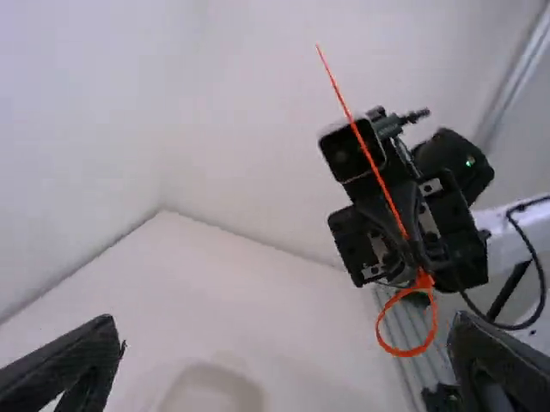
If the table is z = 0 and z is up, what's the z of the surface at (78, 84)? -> 13.6 in
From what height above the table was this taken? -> 16.9 in
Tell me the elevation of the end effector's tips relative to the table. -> 14.6 in
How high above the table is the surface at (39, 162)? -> 9.1 in
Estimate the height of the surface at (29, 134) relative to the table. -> 10.8 in
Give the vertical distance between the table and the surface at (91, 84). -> 13.7 in
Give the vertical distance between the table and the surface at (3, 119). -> 11.7 in
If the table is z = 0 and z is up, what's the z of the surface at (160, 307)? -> 0.0 in
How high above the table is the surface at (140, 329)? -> 0.0 in
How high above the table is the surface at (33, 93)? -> 13.0 in
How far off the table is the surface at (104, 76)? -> 14.3 in
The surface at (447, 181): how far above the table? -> 16.2 in
